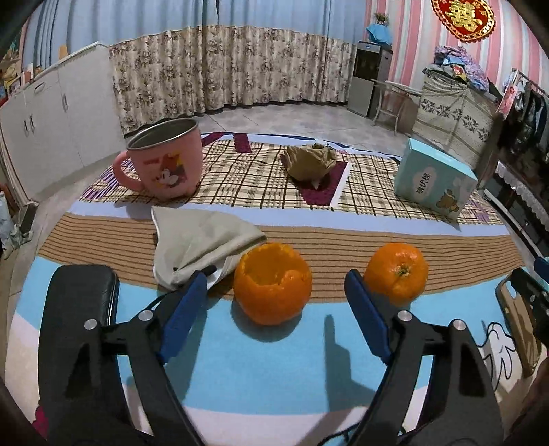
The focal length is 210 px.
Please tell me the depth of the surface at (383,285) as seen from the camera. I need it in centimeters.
11.9cm.

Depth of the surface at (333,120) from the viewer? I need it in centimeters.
200.6cm.

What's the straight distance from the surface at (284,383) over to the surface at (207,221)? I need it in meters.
0.125m.

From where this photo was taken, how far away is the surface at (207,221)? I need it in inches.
6.1in.

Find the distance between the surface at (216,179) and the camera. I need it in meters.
0.238m.

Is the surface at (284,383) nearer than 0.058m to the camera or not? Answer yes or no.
No.

